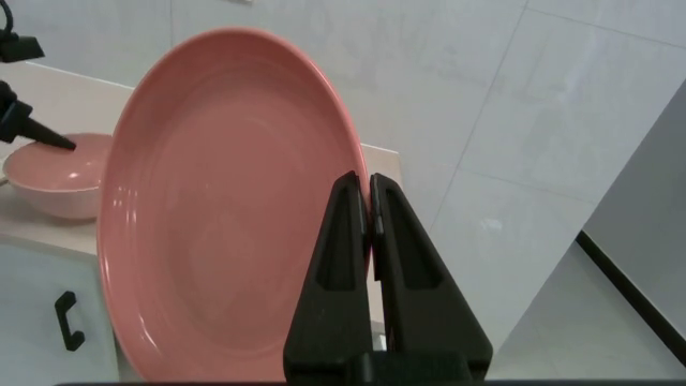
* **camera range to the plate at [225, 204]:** 17.0 centimetres
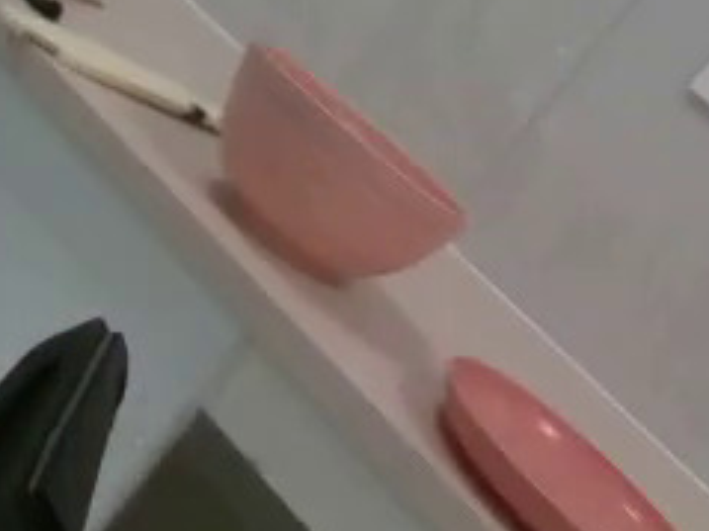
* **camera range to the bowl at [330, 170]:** 47.3 centimetres
